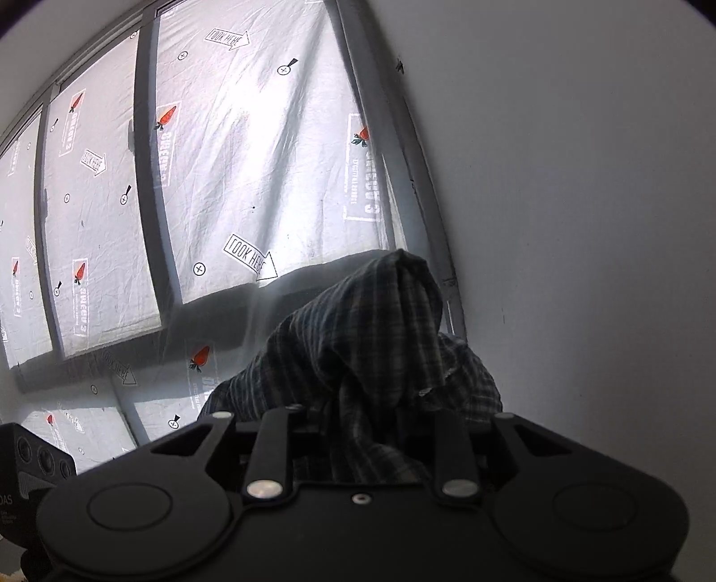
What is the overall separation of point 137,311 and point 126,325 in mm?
52

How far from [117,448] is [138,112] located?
0.88 m

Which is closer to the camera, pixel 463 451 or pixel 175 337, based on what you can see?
pixel 463 451

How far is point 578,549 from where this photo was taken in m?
0.03

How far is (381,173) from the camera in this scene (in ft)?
1.66

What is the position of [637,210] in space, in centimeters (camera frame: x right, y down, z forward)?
(13.0, -4.7, 11.2)

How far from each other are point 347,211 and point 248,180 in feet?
0.65

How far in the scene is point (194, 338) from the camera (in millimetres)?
592

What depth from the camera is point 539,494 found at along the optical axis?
0.05 meters

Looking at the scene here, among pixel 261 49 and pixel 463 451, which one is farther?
pixel 261 49

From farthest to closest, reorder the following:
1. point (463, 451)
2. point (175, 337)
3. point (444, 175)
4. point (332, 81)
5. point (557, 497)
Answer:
point (175, 337) → point (332, 81) → point (444, 175) → point (463, 451) → point (557, 497)

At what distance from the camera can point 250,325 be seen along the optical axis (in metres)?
0.57

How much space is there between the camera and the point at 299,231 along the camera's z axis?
54.3 cm

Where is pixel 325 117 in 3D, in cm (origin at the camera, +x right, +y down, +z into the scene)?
(-6.8, -33.6, 50.9)

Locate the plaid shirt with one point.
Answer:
[371,358]

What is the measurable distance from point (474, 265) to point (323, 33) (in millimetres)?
535

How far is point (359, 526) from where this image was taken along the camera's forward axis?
0.05m

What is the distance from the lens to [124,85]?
532 millimetres
